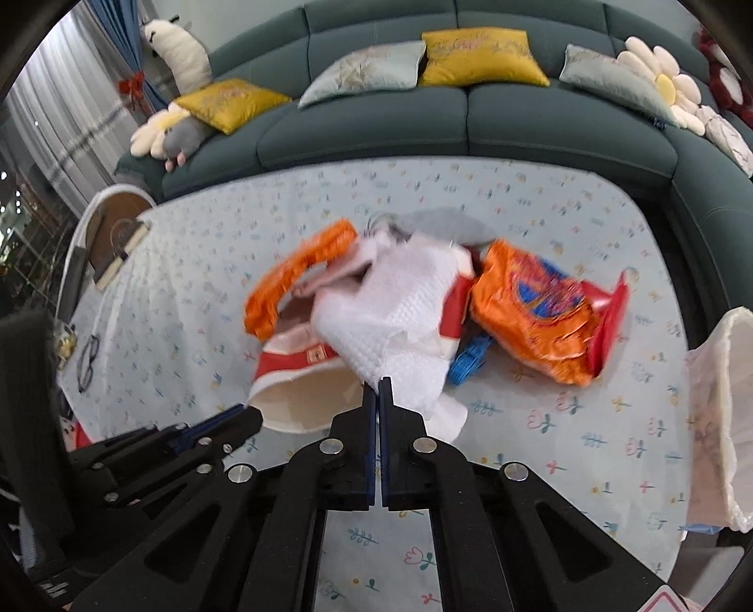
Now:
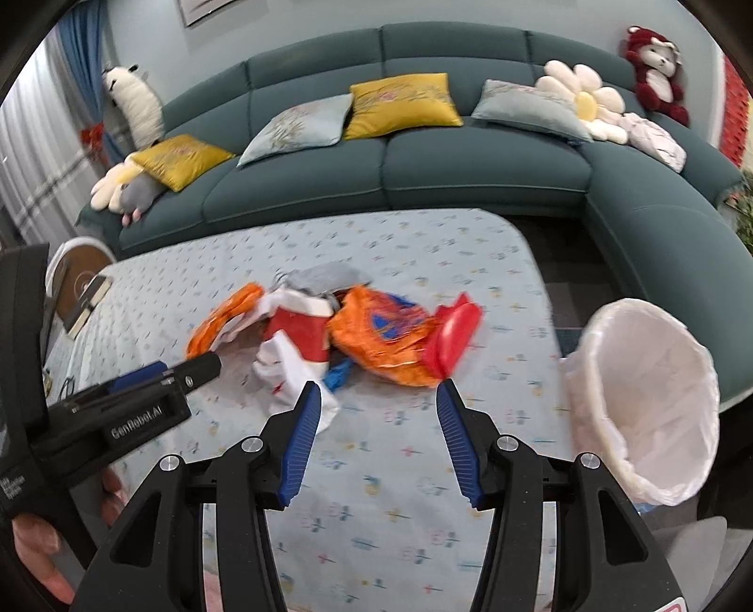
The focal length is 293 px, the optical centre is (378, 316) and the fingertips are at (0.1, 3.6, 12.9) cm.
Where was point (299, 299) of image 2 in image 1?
[430, 247]
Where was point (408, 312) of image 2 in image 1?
[560, 285]
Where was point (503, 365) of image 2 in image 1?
[647, 364]
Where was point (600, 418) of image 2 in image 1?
[725, 436]
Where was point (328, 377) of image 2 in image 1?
[461, 361]
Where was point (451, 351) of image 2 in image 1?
[607, 343]
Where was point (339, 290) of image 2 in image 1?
[467, 244]
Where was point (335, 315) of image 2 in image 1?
[479, 278]
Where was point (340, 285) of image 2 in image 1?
[468, 238]
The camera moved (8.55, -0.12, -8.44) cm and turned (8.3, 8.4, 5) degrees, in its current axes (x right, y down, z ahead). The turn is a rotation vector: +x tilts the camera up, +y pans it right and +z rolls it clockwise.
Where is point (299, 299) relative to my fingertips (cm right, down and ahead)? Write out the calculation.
Match in image 1: (430, 247)
Lens distortion: small
With the camera's turn undone = (430, 247) rotated by (-8.3, -8.4, -5) degrees = (382, 289)
Disparity in x = 382 − 299 = 83 px
Pixels from centre = 382 − 378 = 4 px
Depth = (focal length × move right − pixels from centre × move ahead) ÷ disparity = (293 × 8.55 − 4 × (-8.44)) ÷ 83 = (2505.15 − (-33.76)) ÷ 83 = 2538.91 ÷ 83 = 30.6 cm
Right of the camera ≈ -8.5 cm
Down from the camera ≈ -1.9 cm
From the fingertips = (right, down, depth) − fingertips = (-8.5, -1.9, 30.6) − (0.1, 3.6, 12.9) = (-8.6, -5.5, 17.7) cm
Between the fingers? no
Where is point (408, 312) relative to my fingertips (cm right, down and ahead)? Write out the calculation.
Match in image 1: (560, 285)
Lens distortion: too large to triangulate
Depth ≈ 31.5 cm
Right of the camera = (x − centre x) × depth ÷ focal length = (408 − 378) × 31.5 ÷ 293 = 3.2 cm
Down from the camera = (y − centre y) × depth ÷ focal length = (312 − 316) × 31.5 ÷ 293 = -0.4 cm
From the fingertips = (right, down, depth) − fingertips = (3.2, -0.4, 31.5) − (0.1, 3.6, 12.9) = (3.1, -4.0, 18.6) cm
Between the fingers? no
